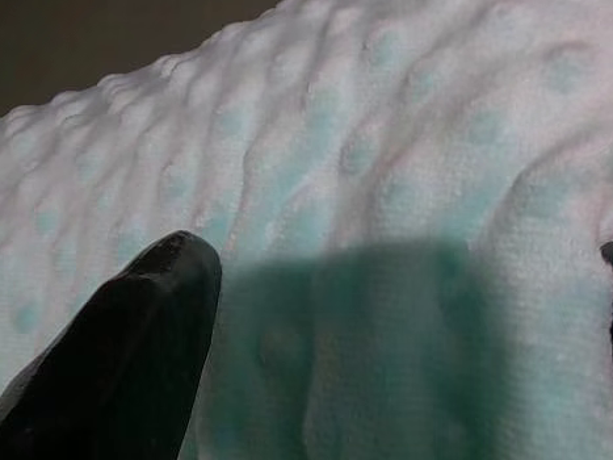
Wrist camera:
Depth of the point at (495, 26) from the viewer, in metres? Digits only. 0.102
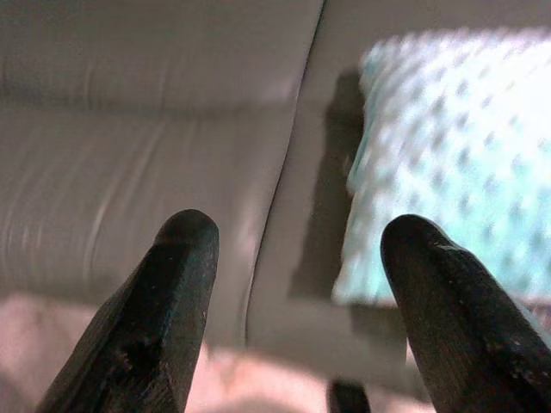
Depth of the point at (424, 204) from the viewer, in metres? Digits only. 0.220
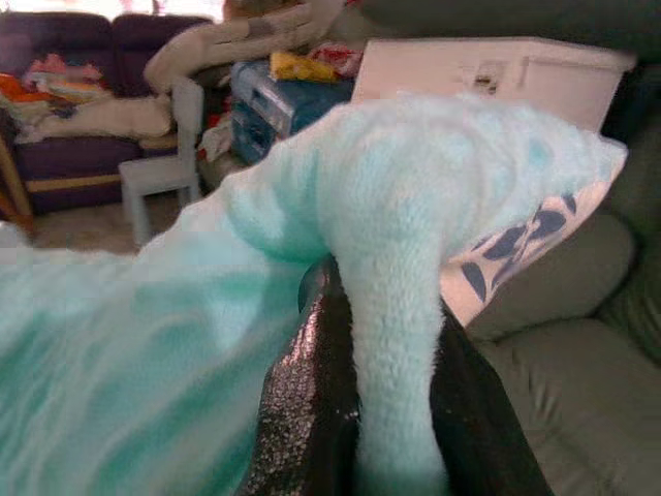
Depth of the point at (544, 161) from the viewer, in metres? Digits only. 0.118
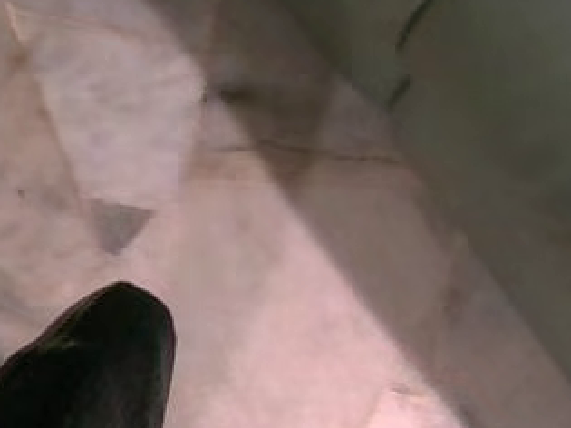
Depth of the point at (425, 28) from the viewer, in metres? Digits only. 0.350
